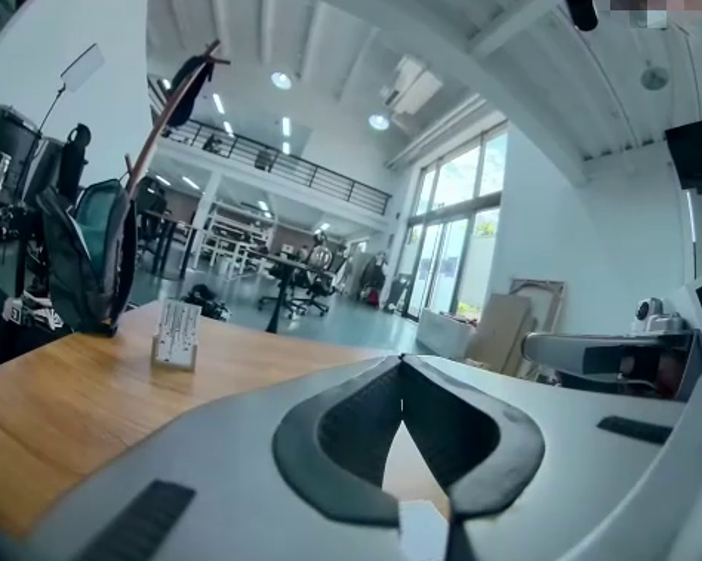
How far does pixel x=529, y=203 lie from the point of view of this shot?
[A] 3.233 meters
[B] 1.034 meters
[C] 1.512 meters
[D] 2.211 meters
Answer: [D] 2.211 meters
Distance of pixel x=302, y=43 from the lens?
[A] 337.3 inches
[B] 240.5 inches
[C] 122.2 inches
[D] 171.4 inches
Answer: [C] 122.2 inches
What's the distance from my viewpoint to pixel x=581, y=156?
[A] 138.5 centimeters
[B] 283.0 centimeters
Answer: [A] 138.5 centimeters
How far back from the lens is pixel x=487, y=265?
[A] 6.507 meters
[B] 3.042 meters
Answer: [B] 3.042 meters
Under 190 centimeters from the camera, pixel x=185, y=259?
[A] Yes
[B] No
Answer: [B] No
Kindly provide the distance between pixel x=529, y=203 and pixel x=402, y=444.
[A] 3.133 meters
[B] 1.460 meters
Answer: [A] 3.133 meters
